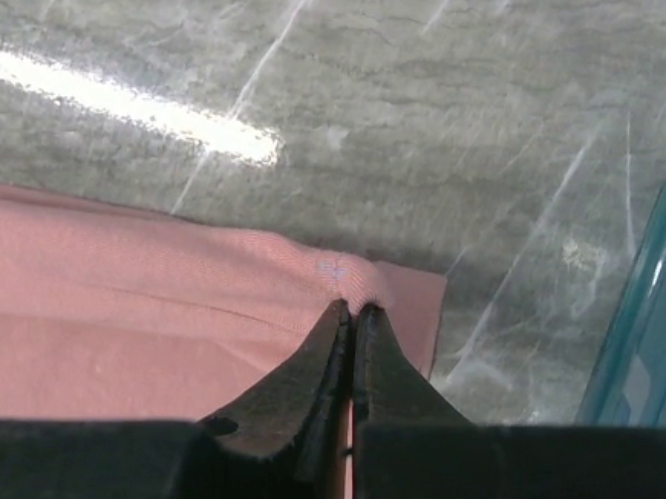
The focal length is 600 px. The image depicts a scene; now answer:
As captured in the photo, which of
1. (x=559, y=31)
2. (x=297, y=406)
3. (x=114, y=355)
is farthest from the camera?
(x=114, y=355)

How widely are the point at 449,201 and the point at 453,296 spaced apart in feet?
0.112

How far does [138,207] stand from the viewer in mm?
226

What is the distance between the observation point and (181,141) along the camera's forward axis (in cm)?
22.1

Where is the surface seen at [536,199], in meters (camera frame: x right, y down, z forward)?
(0.072, -0.017, 0.207)

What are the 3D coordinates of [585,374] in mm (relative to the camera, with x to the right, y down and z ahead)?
(91, 45, 210)

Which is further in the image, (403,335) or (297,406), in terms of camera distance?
(403,335)

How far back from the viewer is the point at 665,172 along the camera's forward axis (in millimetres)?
200

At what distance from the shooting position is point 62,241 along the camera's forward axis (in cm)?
21.9

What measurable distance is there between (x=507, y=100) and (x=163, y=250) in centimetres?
13.0

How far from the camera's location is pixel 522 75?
203mm

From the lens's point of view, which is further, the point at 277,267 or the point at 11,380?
the point at 11,380

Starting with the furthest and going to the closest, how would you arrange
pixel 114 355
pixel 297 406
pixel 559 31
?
1. pixel 114 355
2. pixel 559 31
3. pixel 297 406

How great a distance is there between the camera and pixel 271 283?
0.208m

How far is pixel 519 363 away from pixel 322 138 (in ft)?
0.353

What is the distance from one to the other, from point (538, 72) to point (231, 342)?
14.7 centimetres

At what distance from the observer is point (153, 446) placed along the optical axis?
3.4 cm

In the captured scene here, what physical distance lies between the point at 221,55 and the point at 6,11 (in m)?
0.081

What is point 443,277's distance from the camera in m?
0.214

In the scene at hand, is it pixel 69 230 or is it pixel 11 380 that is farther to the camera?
pixel 11 380

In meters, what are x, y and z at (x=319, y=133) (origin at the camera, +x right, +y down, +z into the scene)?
(-0.005, -0.041, 0.214)

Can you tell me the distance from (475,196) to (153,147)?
0.384 feet

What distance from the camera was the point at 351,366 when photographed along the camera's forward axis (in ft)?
0.359
